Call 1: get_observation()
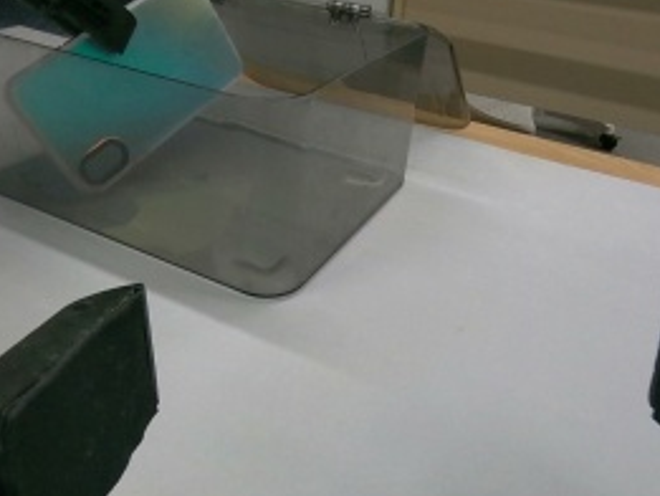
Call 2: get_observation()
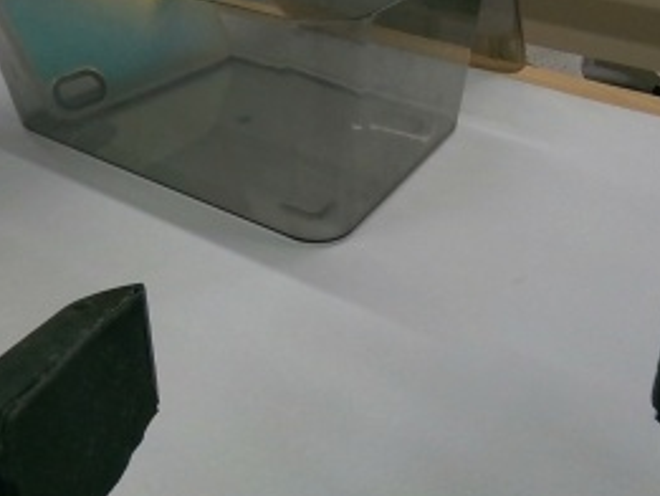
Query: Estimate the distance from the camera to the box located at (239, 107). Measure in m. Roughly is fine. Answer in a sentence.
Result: From the look of it, the box located at (239, 107) is 0.23 m from the camera.
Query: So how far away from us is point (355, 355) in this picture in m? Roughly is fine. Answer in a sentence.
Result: The estimated depth of point (355, 355) from the camera is 0.20 m.
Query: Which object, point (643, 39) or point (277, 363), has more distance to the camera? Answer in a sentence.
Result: Comparing point (643, 39) with point (277, 363), the object at greater depth is point (643, 39).
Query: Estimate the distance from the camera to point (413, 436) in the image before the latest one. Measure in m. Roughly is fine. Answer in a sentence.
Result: Point (413, 436) in the image before the latest one sits 0.20 m from the camera.
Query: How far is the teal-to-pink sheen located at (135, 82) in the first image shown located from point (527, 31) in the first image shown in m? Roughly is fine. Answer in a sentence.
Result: The distance from the teal-to-pink sheen located at (135, 82) in the first image shown to point (527, 31) in the first image shown is 1.28 m.
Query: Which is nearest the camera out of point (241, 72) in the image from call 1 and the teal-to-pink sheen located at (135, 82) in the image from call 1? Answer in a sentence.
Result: Comparing point (241, 72) in the image from call 1 and the teal-to-pink sheen located at (135, 82) in the image from call 1, the smaller distance from the camera belongs to the teal-to-pink sheen located at (135, 82) in the image from call 1.
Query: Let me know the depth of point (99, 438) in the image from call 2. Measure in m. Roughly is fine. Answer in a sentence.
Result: Along the camera's viewing axis, point (99, 438) in the image from call 2 is 0.08 m out.
